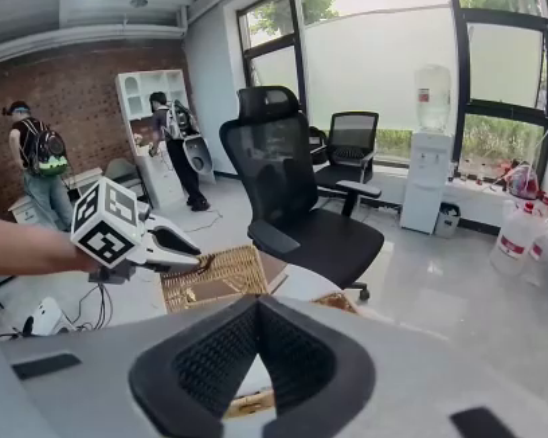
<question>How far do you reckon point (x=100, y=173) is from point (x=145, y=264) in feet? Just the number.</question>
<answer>8.9</answer>
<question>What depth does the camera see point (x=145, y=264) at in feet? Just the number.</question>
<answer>0.9</answer>
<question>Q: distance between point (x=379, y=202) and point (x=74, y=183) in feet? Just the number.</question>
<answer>11.5</answer>
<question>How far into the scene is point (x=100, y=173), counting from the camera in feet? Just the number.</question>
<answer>6.5</answer>
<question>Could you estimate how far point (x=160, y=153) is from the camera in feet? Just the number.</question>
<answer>7.9</answer>
